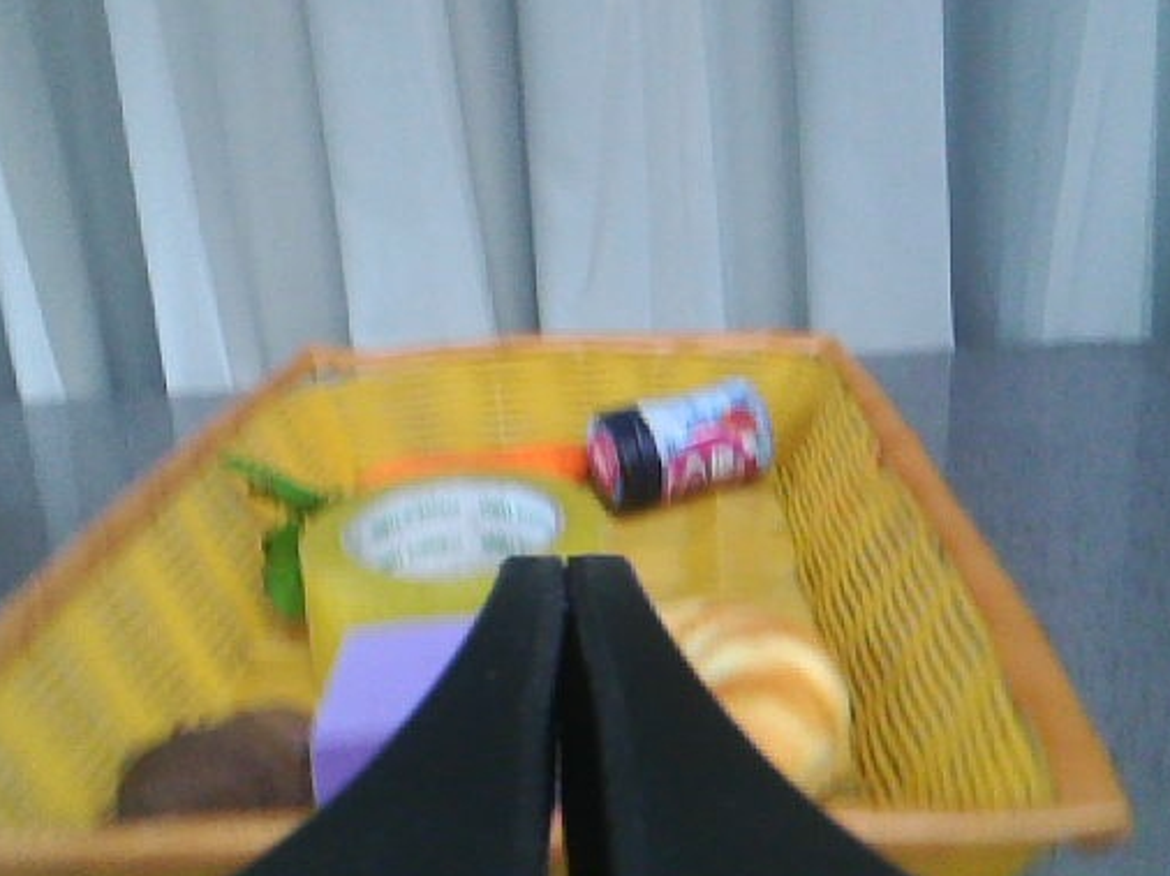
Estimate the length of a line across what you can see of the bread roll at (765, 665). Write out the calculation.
True size ≈ 6.7 cm
Edges: (714, 599), (848, 772)
Size in pixels = √((848 − 714)² + (772 − 599)²) = 219 px
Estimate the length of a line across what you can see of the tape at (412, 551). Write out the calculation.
True size ≈ 11.0 cm
Edges: (305, 603), (573, 483)
Size in pixels = √((573 − 305)² + (603 − 483)²) = 294 px
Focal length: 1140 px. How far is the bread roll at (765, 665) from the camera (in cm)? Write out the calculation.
Distance = focal length × true size / size in pixels = 1140 × 6.7 / 219 = 34.9 cm
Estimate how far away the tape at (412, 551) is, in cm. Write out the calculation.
Distance = focal length × true size / size in pixels = 1140 × 11.0 / 294 = 42.7 cm
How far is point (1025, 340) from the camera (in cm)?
74.1
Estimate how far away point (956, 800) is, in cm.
27.6
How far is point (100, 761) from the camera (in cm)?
32.7
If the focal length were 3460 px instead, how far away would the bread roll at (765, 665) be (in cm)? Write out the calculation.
Distance = focal length × true size / size in pixels = 3460 × 6.7 / 219 = 105.9 cm
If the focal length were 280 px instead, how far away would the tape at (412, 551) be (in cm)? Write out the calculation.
Distance = focal length × true size / size in pixels = 280 × 11.0 / 294 = 10.5 cm
